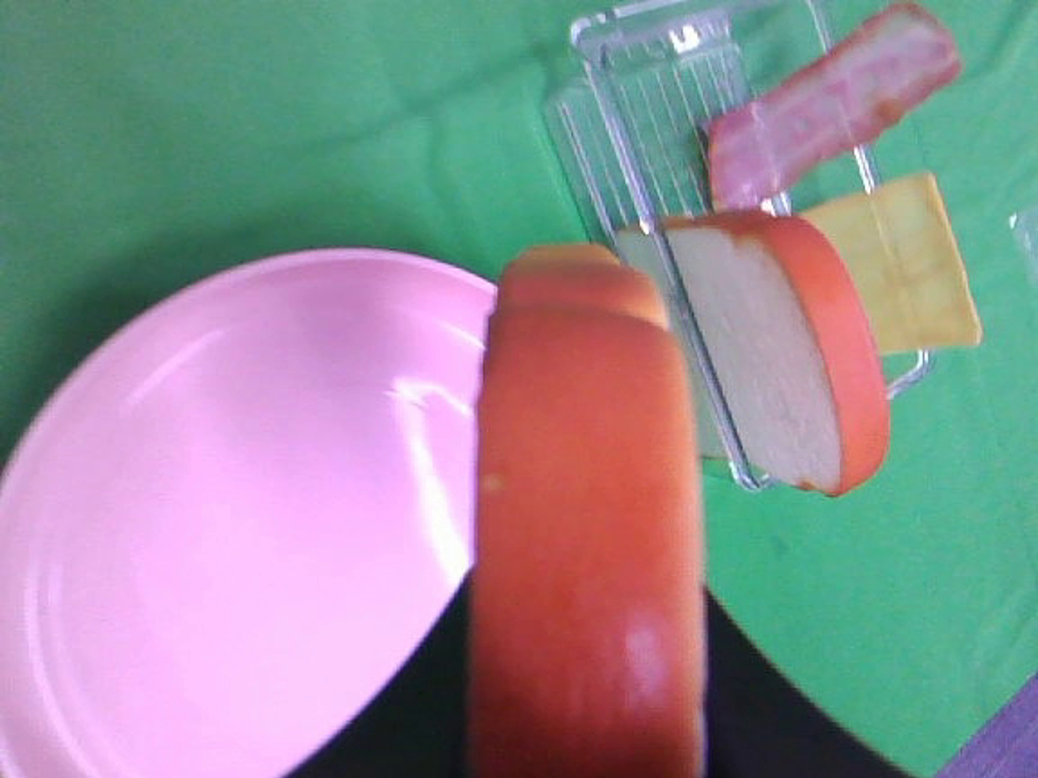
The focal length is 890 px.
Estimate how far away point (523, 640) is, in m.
0.069
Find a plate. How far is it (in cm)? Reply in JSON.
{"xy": [238, 496], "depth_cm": 26.7}
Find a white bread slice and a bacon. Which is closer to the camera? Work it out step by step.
White bread slice: pixel (783, 319), depth ≈ 27.3 cm
Bacon: pixel (851, 94), depth ≈ 39.0 cm
Depths: 27.3 < 39.0
Closer to the camera: white bread slice
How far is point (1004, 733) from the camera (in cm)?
176.3
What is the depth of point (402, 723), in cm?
8.0
